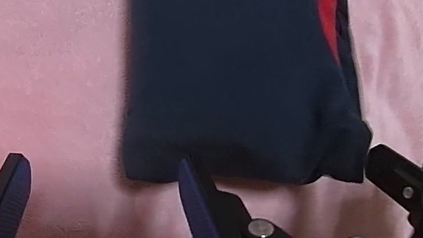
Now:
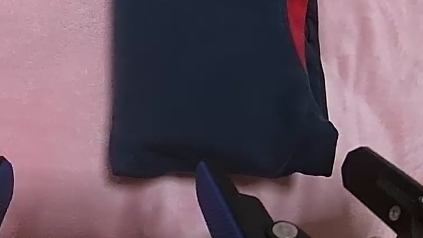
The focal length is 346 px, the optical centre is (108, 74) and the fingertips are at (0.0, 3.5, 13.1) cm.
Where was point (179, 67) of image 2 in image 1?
[208, 56]
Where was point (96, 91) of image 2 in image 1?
[109, 82]
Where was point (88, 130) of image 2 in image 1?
[100, 126]
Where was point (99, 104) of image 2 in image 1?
[112, 98]
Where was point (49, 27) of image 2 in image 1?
[59, 10]
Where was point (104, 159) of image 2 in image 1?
[116, 159]
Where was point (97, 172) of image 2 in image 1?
[108, 173]
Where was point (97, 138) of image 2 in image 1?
[109, 136]
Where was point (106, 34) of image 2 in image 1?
[121, 20]
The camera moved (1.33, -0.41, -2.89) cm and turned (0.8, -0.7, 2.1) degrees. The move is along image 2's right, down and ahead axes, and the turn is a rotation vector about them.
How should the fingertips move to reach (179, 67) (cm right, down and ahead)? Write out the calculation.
In image 1: (208, 56)
Lens distortion: small
Without the rotation = (208, 56) rotated by (-0.8, 0.7, -2.1) degrees = (212, 57)
Shift in x = 212 - 179 = 33 px
Pixels from centre = 212 - 108 = 104 px
Depth = (focal length × move right - pixels from centre × move ahead) / shift = (346 × 1.33 - 104 × (-2.89)) / 33 = (460.18 - (-300.56)) / 33 = 760.74 / 33 = 23.1 cm
Right of the camera = (x - centre x) × depth / focal length = (179 - 108) × 23.1 / 346 = 4.7 cm
Down from the camera = (y - centre y) × depth / focal length = (67 - 74) × 23.1 / 346 = -0.5 cm
Offset = (right, down, depth) - fingertips = (4.7, -0.5, 23.1) - (0.0, 3.5, 13.1) = (4.7, -4.0, 10.0) cm
Between the fingers? no
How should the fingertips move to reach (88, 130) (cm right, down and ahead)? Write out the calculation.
In image 1: (100, 126)
Lens distortion: small
Without the rotation = (100, 126) rotated by (-0.8, 0.7, -2.1) degrees = (106, 131)
Shift in x = 106 - 88 = 18 px
Pixels from centre = 106 - 108 = -2 px
Depth = (focal length × move right - pixels from centre × move ahead) / shift = (346 × 1.33 - (-2) × (-2.89)) / 18 = (460.18 - 5.78) / 18 = 454.4 / 18 = 25.2 cm
Right of the camera = (x - centre x) × depth / focal length = (88 - 108) × 25.2 / 346 = -1.5 cm
Down from the camera = (y - centre y) × depth / focal length = (130 - 74) × 25.2 / 346 = 4.1 cm
Offset = (right, down, depth) - fingertips = (-1.5, 4.1, 25.2) - (0.0, 3.5, 13.1) = (-1.5, 0.6, 12.1) cm
Between the fingers? no
